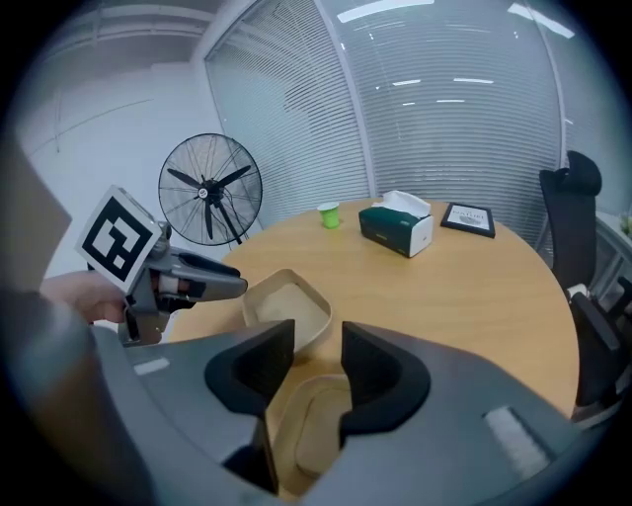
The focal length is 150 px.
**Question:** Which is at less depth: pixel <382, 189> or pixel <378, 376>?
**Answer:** pixel <378, 376>

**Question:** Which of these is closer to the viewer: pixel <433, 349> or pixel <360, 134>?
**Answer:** pixel <433, 349>

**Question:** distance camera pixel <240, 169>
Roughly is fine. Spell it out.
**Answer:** eight hundred thirty-four millimetres

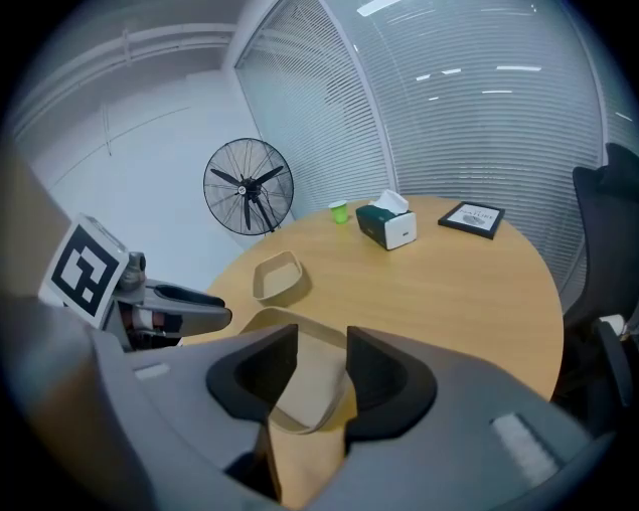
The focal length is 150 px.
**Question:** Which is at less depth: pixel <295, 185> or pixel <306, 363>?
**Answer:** pixel <306, 363>

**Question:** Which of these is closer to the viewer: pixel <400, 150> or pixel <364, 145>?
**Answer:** pixel <400, 150>

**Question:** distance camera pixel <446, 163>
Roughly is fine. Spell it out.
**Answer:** four hundred ninety-seven millimetres

